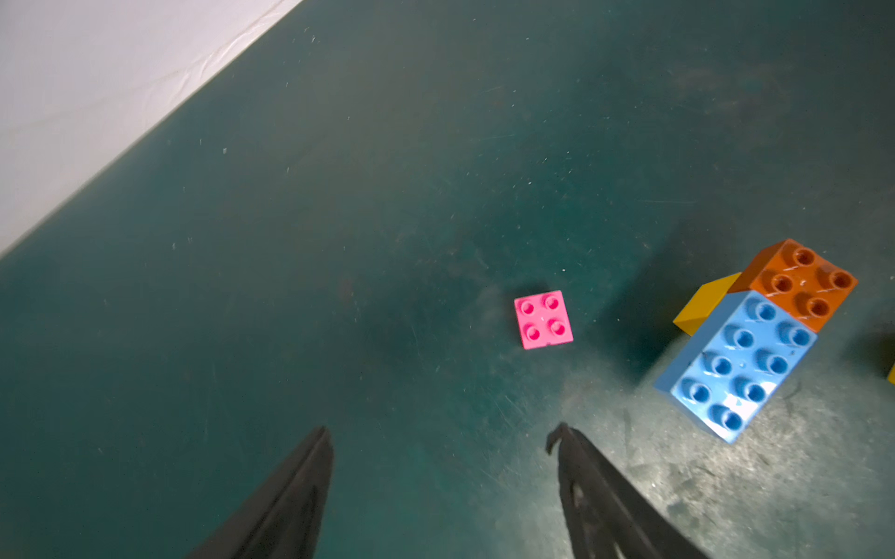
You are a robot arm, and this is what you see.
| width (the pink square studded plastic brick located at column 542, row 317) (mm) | 31 |
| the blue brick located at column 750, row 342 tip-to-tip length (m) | 0.061 |
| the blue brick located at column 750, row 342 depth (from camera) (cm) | 14.3 |
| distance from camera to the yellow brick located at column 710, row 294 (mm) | 183 |
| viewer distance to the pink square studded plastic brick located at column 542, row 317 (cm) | 20.5 |
